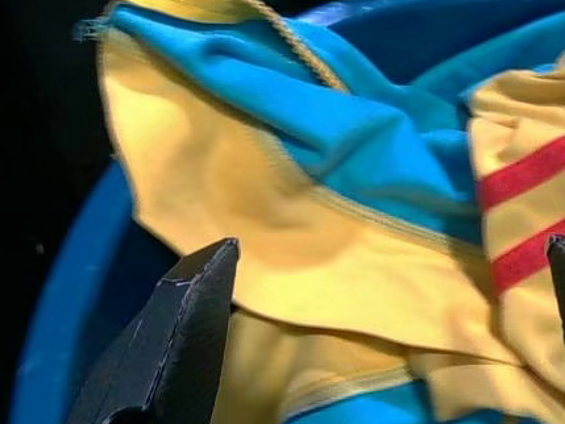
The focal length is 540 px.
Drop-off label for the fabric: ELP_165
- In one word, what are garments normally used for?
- Wearing
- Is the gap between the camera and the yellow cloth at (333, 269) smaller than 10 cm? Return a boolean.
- False
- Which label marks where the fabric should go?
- The fabric should go to ELP_165.
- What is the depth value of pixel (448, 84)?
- 22 cm
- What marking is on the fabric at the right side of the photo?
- It has red diagonal stripes on a yellow background.
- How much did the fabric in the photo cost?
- Can't tell from the photo.
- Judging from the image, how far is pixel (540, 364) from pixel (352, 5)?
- 15 cm
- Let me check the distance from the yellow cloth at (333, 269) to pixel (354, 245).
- 1 cm
